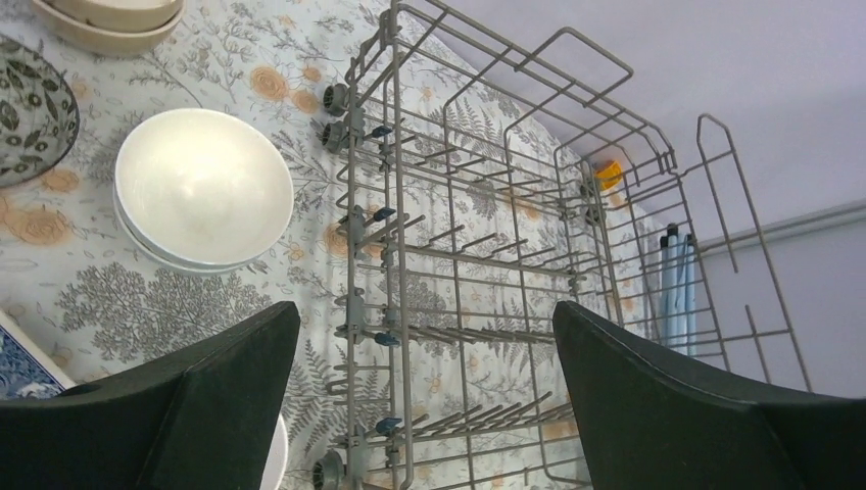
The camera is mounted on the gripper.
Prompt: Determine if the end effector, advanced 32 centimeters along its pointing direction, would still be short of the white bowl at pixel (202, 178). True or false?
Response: False

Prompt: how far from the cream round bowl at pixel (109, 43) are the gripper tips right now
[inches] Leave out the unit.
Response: 14.2

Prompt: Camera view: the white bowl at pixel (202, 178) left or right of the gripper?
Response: left

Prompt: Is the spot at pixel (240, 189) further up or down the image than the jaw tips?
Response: Up

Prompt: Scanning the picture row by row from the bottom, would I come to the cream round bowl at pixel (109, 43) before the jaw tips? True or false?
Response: False

